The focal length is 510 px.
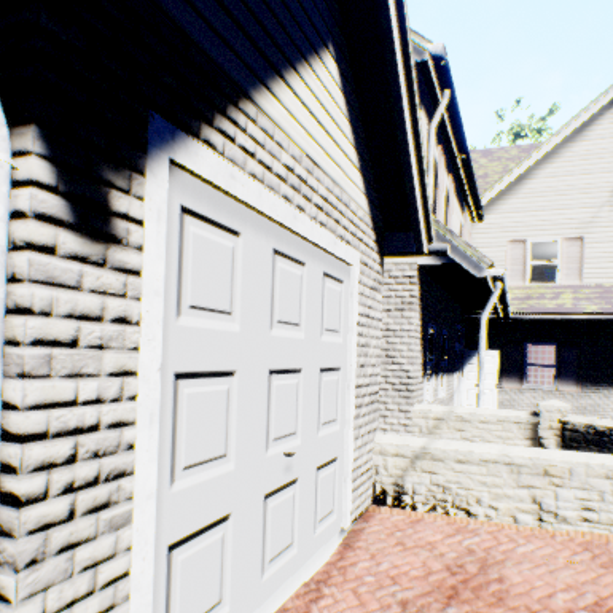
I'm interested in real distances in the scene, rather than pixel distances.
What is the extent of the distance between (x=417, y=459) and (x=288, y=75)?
443 centimetres

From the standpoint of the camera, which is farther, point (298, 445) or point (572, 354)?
point (572, 354)

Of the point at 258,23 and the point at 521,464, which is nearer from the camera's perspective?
the point at 258,23

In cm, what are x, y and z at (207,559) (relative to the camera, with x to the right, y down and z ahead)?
(-60, 155, 299)

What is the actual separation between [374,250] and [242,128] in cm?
327

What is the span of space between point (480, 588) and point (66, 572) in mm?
3855

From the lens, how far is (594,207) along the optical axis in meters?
16.9

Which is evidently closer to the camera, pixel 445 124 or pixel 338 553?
pixel 338 553

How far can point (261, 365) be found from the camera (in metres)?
3.67

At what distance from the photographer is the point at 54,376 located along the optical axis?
6.47ft

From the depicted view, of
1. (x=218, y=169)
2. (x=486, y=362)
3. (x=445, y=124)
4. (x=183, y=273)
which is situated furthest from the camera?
(x=486, y=362)

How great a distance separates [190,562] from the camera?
2.83 metres

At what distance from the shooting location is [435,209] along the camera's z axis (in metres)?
10.8

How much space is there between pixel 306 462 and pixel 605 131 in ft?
57.3

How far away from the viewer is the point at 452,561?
493cm

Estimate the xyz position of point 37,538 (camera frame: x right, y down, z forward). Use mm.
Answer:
(-1013, 880, 1867)

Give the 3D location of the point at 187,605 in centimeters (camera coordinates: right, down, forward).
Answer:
(-68, 172, 279)

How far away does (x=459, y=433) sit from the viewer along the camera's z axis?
842 cm

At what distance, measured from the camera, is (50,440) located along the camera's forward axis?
194cm

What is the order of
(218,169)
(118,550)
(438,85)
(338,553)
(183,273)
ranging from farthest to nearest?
(438,85), (338,553), (218,169), (183,273), (118,550)

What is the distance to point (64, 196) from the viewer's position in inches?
80.8

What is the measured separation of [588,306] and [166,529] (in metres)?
16.2

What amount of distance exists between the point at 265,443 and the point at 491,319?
14531mm
